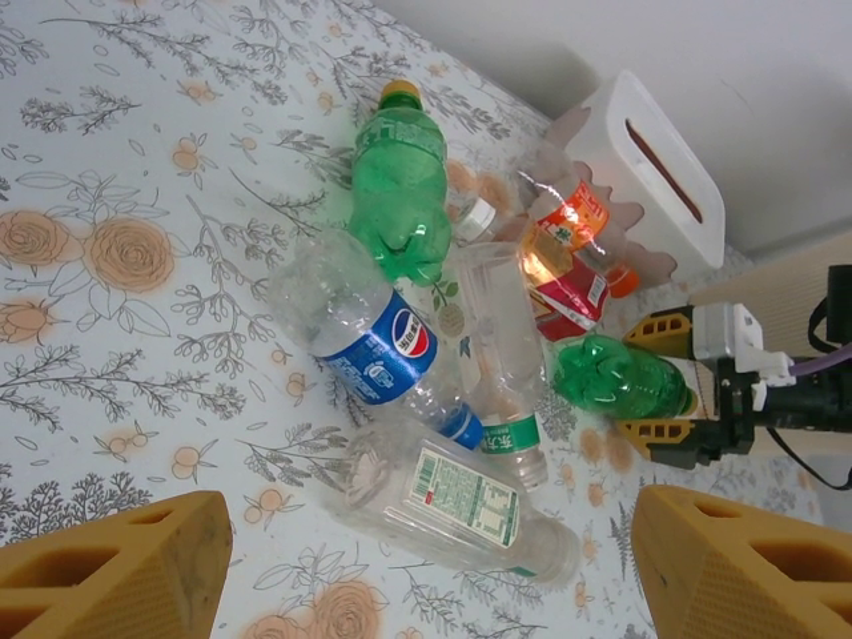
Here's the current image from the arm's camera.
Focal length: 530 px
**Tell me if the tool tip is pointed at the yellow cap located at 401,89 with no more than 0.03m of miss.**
No

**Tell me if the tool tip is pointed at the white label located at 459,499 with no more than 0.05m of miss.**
No

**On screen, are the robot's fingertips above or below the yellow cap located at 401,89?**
Below

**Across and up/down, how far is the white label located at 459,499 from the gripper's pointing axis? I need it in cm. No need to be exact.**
right by 2, down by 13

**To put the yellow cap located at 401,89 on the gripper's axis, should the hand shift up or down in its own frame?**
up

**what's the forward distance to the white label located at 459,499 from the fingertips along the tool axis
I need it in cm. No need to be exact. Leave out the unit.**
13

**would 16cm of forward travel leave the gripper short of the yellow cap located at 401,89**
Yes

